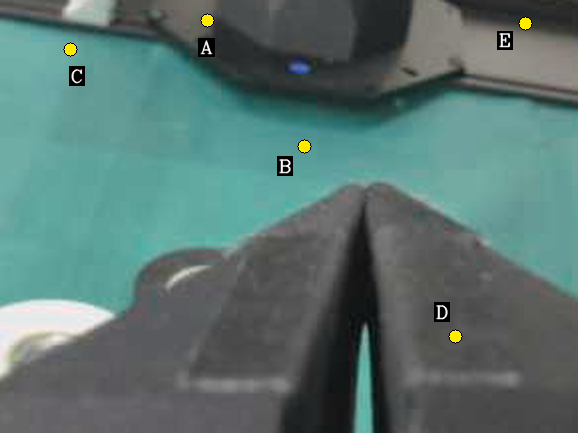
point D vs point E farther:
Point E.
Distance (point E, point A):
25.8cm.
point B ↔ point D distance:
64.7cm.
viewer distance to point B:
73.2cm.
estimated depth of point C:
77.5cm.
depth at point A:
80.3cm.
